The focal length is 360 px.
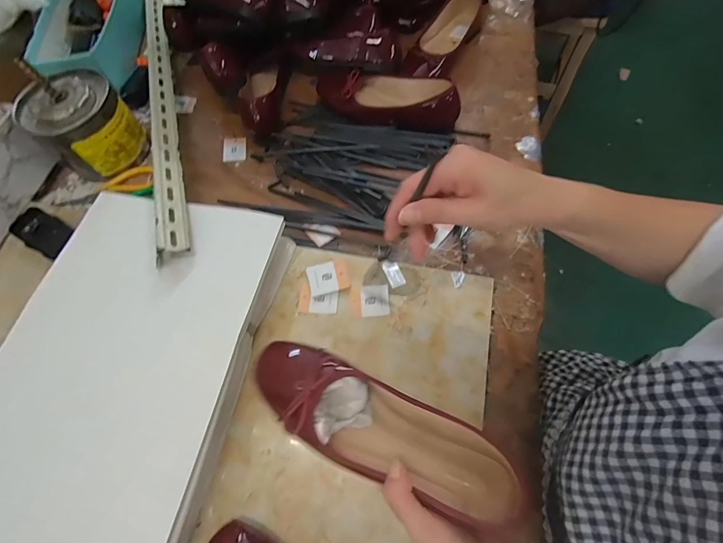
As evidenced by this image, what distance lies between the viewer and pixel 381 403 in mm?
329

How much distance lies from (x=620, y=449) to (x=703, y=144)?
208.1 cm

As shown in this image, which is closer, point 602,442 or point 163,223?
point 602,442

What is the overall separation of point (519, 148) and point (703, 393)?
47.0cm

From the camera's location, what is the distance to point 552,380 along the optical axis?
1.526 ft

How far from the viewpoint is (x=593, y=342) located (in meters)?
1.181

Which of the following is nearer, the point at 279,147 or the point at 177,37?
the point at 279,147

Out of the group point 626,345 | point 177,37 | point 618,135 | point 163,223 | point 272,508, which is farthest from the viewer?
point 618,135

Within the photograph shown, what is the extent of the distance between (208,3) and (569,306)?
1.249m

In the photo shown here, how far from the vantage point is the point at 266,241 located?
45.5 centimetres

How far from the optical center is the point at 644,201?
0.310 metres

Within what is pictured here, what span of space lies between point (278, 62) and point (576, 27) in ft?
3.014

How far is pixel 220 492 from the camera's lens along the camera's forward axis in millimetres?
388

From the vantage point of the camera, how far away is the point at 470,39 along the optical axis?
0.695 meters

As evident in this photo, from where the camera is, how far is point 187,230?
44.1 cm

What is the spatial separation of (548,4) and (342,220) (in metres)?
1.037

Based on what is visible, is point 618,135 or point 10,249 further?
point 618,135

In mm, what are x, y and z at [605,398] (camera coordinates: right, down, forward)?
(195, 102, 285)

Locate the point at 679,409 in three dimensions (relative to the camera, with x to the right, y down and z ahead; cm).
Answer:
(19.9, 8.6, 22.2)

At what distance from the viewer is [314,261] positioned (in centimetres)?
49.8

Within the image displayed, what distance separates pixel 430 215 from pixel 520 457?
1.002ft

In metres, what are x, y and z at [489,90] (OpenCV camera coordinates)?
(0.234, -0.332, 0.656)

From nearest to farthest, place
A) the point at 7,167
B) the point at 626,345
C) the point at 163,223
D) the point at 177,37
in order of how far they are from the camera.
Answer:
the point at 163,223, the point at 7,167, the point at 177,37, the point at 626,345
